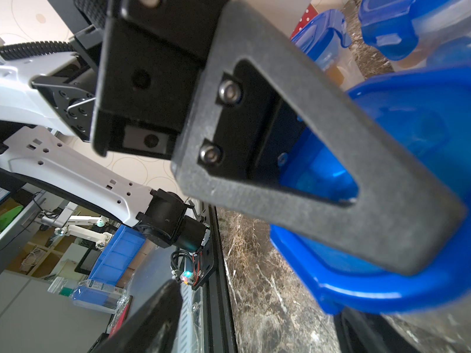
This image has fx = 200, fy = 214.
the lid seen at column 313, row 38 distance (gripper tips):
19.1 centimetres
